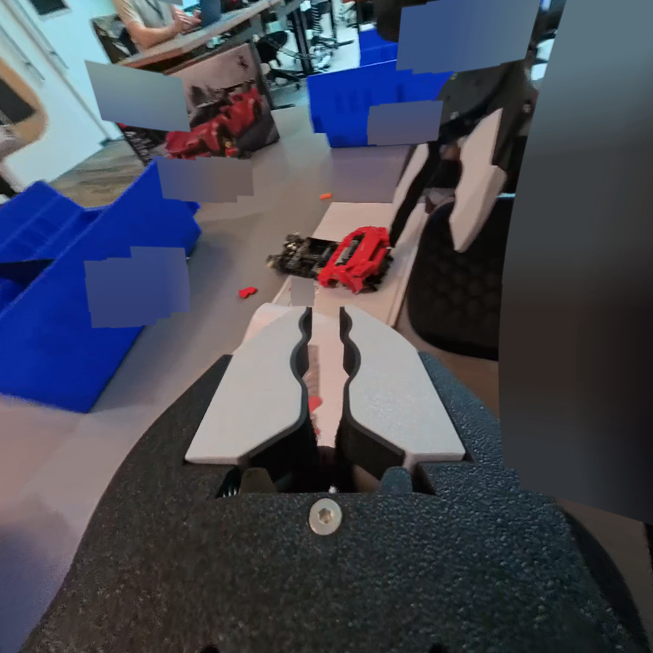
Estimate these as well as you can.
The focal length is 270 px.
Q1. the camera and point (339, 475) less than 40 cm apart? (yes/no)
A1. yes

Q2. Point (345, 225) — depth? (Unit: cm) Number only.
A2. 33.5

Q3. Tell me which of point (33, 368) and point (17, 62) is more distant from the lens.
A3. point (17, 62)

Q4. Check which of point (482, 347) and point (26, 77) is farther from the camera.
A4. point (26, 77)

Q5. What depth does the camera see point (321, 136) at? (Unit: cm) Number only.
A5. 52.4

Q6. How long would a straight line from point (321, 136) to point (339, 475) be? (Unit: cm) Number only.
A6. 57.6

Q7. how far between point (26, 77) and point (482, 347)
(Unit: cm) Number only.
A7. 542.6

